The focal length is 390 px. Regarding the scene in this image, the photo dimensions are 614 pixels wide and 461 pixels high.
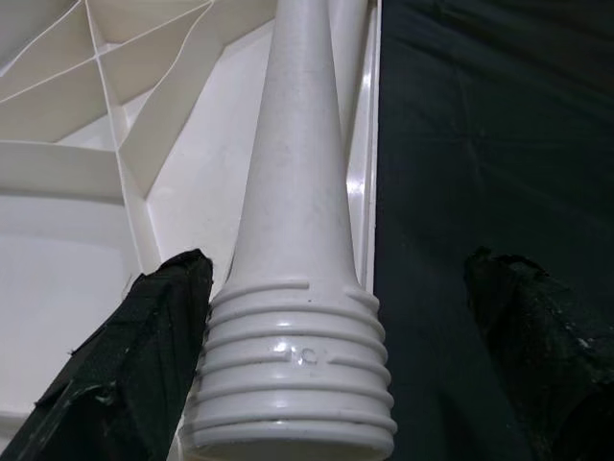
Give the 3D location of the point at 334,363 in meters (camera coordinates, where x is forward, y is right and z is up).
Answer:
(0.069, 0.004, -0.024)

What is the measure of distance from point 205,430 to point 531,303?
65mm

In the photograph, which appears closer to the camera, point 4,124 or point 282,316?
point 282,316

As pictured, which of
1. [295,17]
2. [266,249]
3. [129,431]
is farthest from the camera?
[295,17]

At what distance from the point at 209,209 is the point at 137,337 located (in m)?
0.101

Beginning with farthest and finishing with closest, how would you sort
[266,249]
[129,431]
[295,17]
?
1. [295,17]
2. [266,249]
3. [129,431]

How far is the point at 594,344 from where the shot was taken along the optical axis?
6.1 cm

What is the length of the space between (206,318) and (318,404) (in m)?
0.039

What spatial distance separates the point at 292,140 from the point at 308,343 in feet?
0.199

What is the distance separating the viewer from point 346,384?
0.221 ft

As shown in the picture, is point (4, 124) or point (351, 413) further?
point (4, 124)

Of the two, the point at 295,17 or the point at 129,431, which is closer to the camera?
the point at 129,431

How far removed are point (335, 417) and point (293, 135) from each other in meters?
0.075

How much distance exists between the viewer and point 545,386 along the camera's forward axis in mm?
68

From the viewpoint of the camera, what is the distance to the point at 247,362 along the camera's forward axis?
7.1cm

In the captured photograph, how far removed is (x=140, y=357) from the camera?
2.54 inches

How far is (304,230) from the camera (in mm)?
93

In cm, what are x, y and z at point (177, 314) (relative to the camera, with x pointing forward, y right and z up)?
(7.8, -2.6, -1.7)

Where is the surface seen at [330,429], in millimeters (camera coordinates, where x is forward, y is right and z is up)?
(62, 3, -32)

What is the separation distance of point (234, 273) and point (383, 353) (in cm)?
3.8

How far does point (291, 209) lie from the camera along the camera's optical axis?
0.097 m

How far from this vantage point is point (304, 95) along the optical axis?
11.7cm

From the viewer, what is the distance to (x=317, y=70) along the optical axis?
0.403 feet
